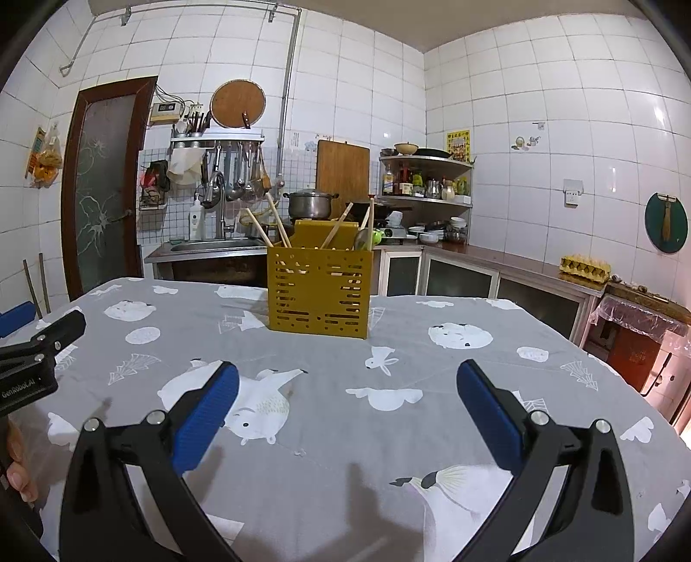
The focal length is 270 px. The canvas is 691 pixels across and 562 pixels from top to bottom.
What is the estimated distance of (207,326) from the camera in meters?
0.380

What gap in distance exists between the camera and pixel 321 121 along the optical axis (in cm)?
165.4

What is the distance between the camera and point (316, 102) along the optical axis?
158.8cm

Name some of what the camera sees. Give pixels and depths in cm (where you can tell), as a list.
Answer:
- yellow slotted utensil holder [320, 293]: 38.2 cm
- grey cloth [410, 432]: 20.6 cm
- egg tray [585, 268]
- green-handled utensil [377, 237]

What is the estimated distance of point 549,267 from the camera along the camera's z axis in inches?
46.92

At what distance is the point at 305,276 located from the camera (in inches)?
14.81

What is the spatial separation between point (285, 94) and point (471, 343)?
186.2 cm

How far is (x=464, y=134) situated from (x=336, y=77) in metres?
1.125

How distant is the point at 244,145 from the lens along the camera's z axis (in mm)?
1413

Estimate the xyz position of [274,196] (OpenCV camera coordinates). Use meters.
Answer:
(-0.469, -0.568, 1.625)

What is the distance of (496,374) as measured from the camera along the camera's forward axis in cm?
28.8

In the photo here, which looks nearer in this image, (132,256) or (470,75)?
(132,256)

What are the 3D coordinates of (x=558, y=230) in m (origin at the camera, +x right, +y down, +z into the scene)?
(1.351, -0.339, 1.276)

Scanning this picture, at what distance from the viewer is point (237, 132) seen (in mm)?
1362

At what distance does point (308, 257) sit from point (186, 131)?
149.5 centimetres

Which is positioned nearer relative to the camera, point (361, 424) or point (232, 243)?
point (361, 424)

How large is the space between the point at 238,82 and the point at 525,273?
6.582 ft

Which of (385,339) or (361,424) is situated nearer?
(361,424)
